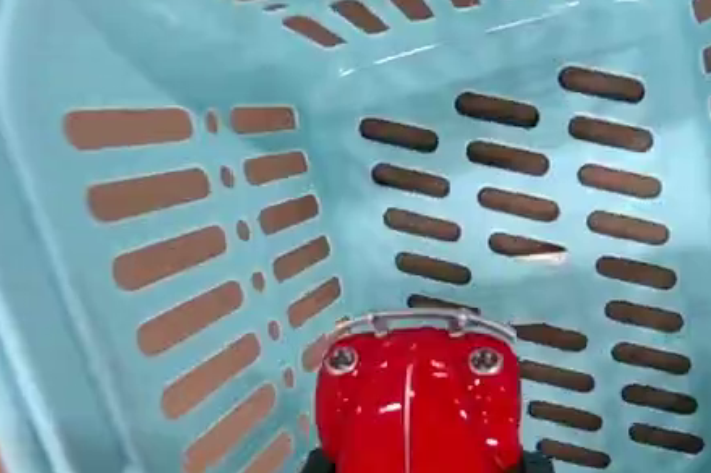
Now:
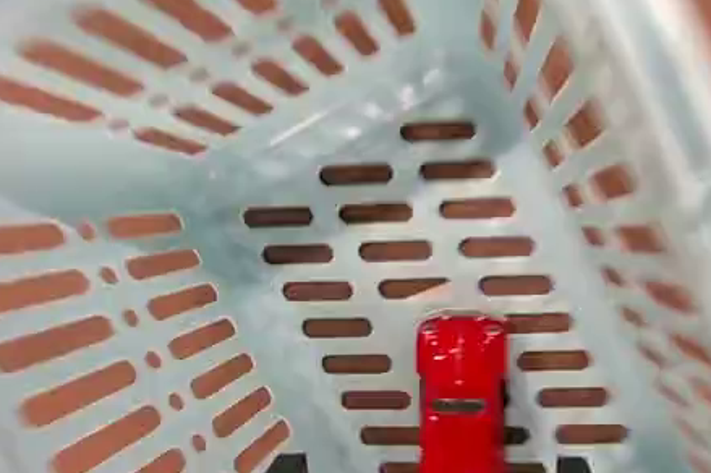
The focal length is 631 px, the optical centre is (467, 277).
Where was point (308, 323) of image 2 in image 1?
[403, 256]
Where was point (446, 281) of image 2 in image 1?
[562, 249]
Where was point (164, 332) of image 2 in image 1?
[270, 248]
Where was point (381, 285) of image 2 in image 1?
[492, 237]
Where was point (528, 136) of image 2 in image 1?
[706, 123]
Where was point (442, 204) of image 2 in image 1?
[583, 167]
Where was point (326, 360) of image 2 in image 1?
[413, 298]
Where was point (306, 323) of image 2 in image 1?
[401, 255]
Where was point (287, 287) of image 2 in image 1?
[390, 213]
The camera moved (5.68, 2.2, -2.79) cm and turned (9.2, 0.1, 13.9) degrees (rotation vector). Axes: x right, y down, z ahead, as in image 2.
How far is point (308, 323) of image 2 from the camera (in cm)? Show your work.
In image 1: (403, 256)
Lens distortion: small
With the camera's turn undone = (403, 256) rotated by (-9.2, -0.1, -13.9) degrees = (410, 373)
Shift in x = 410 − 308 = 102 px
Pixels from centre = 410 − 467 = -57 px
Depth = (focal length × move right − pixels from centre × move ahead) ÷ shift = (631 × 5.68 − (-57) × (-2.79)) ÷ 102 = (3584.08 − 159.03) ÷ 102 = 3425.05 ÷ 102 = 33.6 cm
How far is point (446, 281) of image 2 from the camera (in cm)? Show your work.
In image 1: (562, 249)
Lens distortion: small
With the camera's turn undone = (562, 249) rotated by (-9.2, -0.1, -13.9) degrees = (564, 328)
Shift in x = 564 − 446 = 118 px
Pixels from centre = 564 − 467 = 97 px
Depth = (focal length × move right − pixels from centre × move ahead) ÷ shift = (631 × 5.68 − 97 × (-2.79)) ÷ 118 = (3584.08 − (-270.63)) ÷ 118 = 3854.71 ÷ 118 = 32.7 cm
